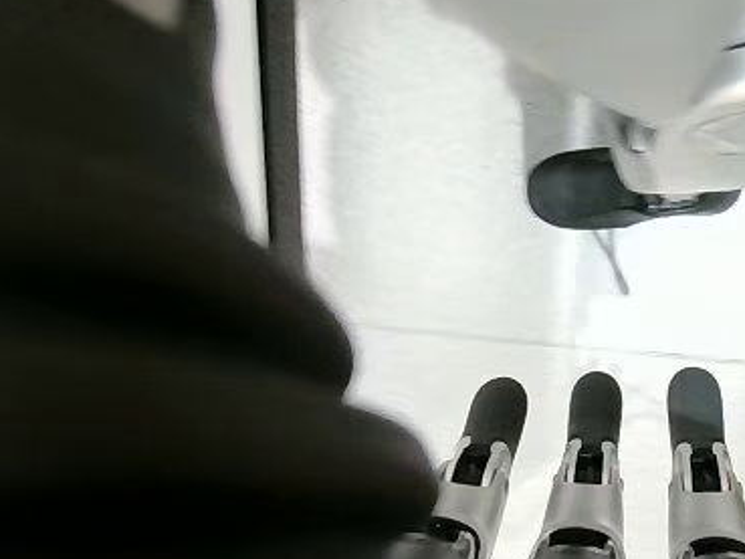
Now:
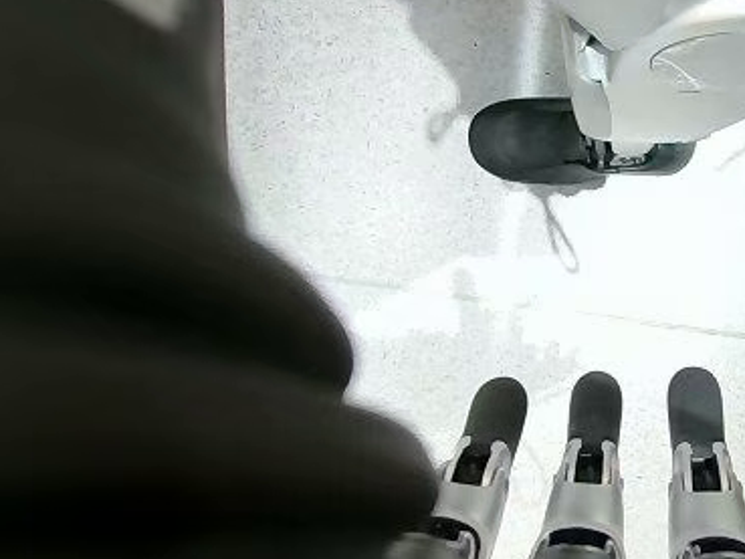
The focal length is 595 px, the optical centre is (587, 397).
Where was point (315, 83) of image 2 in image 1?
[383, 150]
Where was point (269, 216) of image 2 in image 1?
[344, 274]
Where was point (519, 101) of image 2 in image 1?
[573, 154]
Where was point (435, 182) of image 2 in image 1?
[494, 234]
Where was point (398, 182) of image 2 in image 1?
[460, 236]
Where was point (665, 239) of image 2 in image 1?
[718, 275]
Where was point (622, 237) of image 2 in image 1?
[675, 275]
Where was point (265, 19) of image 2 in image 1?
[336, 94]
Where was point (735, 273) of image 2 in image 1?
out of view
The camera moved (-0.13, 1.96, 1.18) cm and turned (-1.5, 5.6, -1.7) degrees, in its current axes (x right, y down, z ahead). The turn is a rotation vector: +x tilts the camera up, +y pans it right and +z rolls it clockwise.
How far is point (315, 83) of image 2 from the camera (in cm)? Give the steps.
In image 1: (383, 150)
Lens distortion: small
Corrected for the turn = (383, 150) rotated by (1.5, -5.6, 1.7) degrees = (321, 114)
Disparity in y = 114 - 83 = 31 px
Pixels from centre = 114 - 397 = -283 px
Depth = (focal length * move down - pixels from centre * move ahead) / disparity = (595 * 1.96 - (-283) * 1.18) / 31 = (1166.2 - (-333.94)) / 31 = 1500.14 / 31 = 48.4 cm
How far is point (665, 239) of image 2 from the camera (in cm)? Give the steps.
In image 1: (718, 275)
Lens distortion: small
Corrected for the turn = (718, 275) rotated by (1.5, -5.6, 1.7) degrees = (662, 264)
Disparity in y = 264 - 239 = 25 px
Pixels from centre = 264 - 397 = -133 px
Depth = (focal length * move down - pixels from centre * move ahead) / disparity = (595 * 1.96 - (-133) * 1.18) / 25 = (1166.2 - (-156.94)) / 25 = 1323.14 / 25 = 52.9 cm
